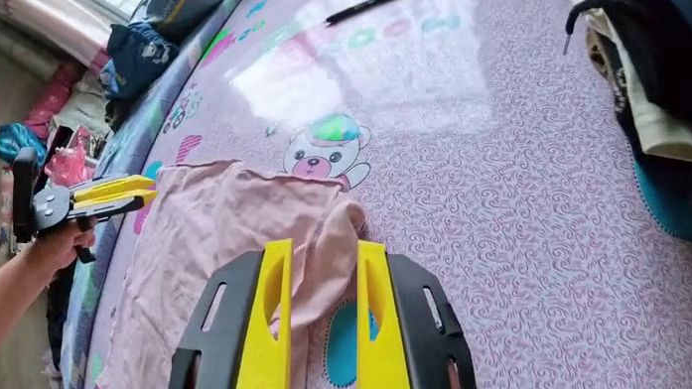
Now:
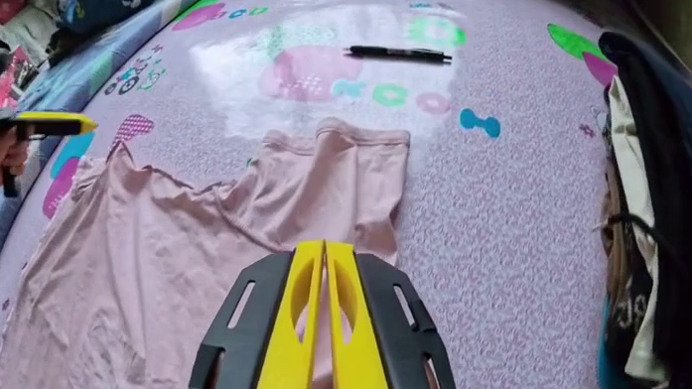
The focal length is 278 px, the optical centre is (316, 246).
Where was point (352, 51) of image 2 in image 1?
[329, 21]
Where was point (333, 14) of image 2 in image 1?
[313, 2]
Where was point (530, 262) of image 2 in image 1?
[515, 109]
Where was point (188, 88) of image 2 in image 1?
[221, 102]
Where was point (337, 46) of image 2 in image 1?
[318, 23]
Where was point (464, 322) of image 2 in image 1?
[456, 178]
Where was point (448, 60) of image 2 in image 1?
out of view
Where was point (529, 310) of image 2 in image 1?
[527, 150]
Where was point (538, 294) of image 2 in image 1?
[533, 133]
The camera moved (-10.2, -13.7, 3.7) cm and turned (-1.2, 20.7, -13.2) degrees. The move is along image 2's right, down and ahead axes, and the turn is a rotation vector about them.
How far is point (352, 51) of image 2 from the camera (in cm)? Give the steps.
Match in image 1: (329, 21)
Lens distortion: too large to triangulate
Estimated depth ~ 45.1 cm
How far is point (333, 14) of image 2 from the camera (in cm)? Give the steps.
Match in image 1: (313, 2)
Lens distortion: too large to triangulate
Estimated depth ~ 52.8 cm
